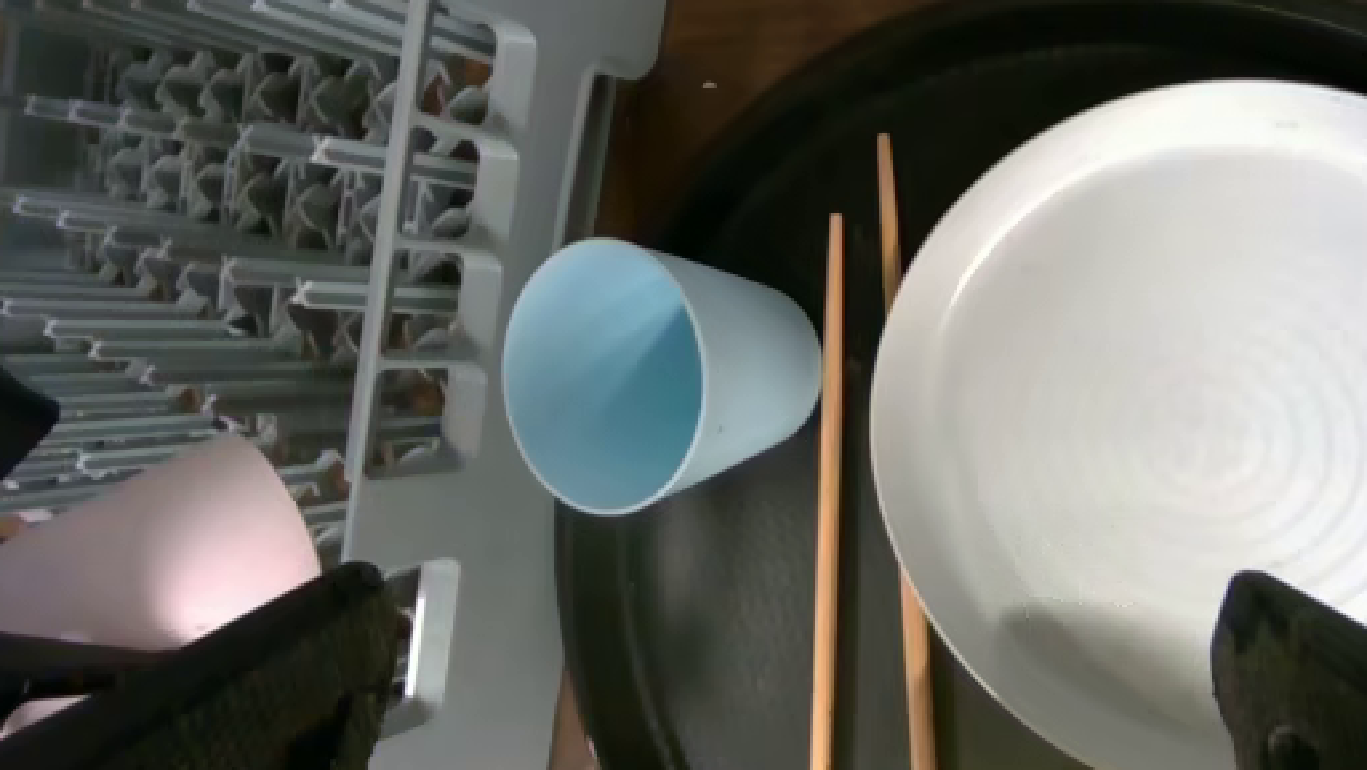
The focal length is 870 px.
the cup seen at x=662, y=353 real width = 0.091 metres
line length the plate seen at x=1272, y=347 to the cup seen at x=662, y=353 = 0.185 metres
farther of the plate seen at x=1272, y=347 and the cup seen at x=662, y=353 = The cup
